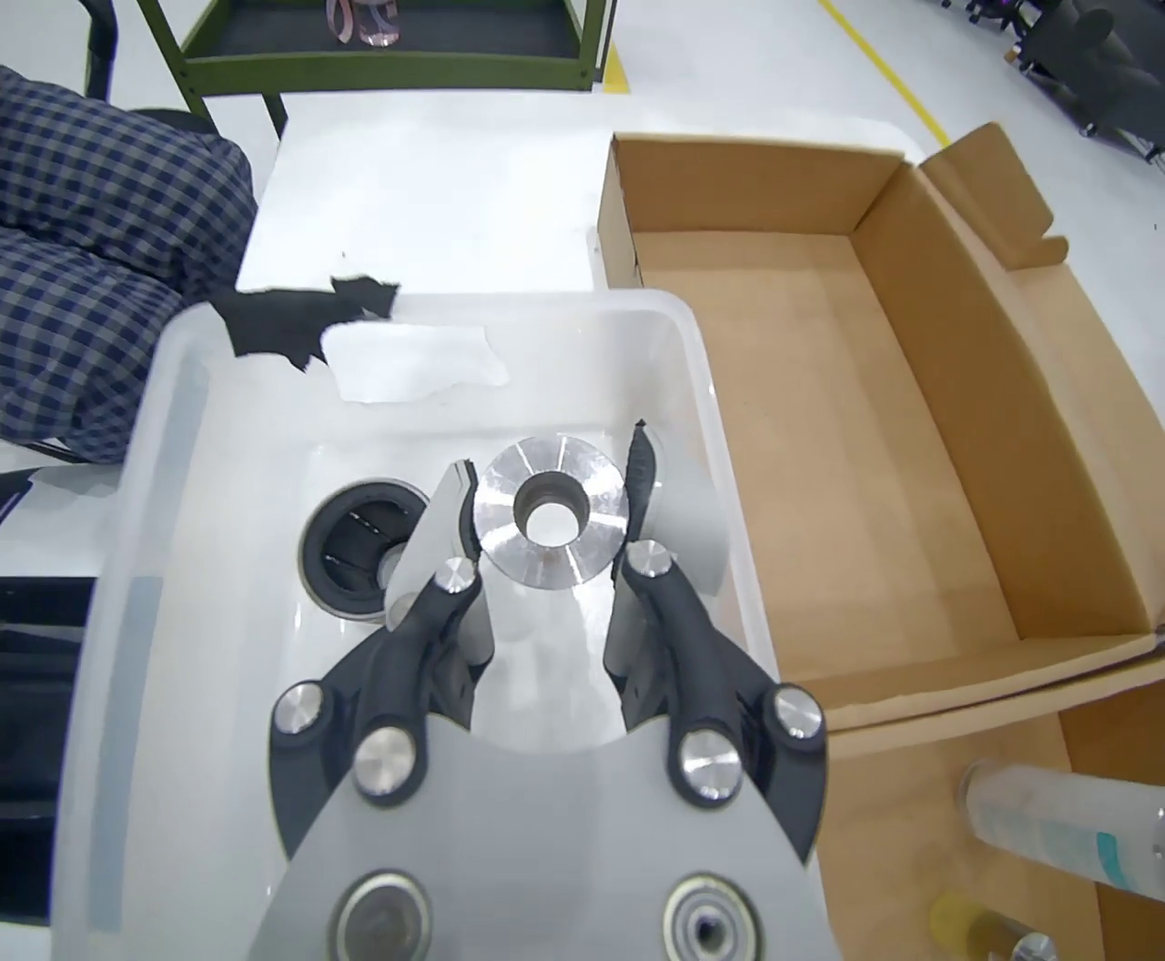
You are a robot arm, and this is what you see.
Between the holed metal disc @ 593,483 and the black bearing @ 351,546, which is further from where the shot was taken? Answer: Looks like the black bearing.
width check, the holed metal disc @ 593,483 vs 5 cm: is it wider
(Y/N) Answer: N
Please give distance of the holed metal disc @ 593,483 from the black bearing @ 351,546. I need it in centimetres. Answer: I'd say 12.2 cm.
